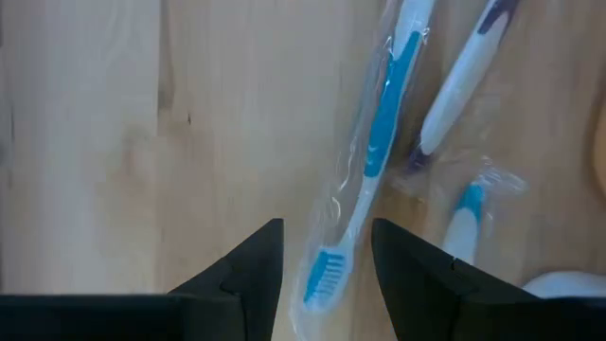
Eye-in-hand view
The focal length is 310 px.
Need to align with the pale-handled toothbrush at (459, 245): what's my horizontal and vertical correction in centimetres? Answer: Shift 5.8cm to the right and 2.0cm down.
